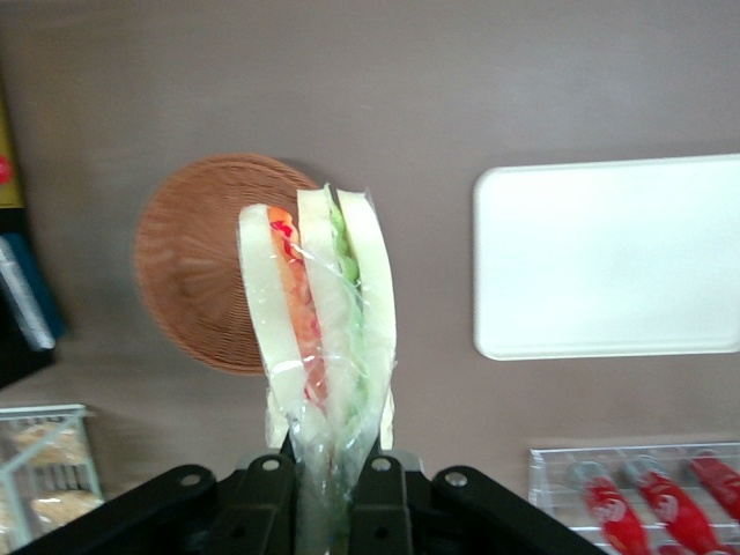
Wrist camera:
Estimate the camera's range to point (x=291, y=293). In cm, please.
15.5 cm

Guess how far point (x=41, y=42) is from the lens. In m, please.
0.577 m

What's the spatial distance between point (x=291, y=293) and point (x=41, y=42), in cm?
66.1 cm

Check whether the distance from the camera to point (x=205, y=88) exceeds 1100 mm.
no

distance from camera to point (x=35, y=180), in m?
0.622 m

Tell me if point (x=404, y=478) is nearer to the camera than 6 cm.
no

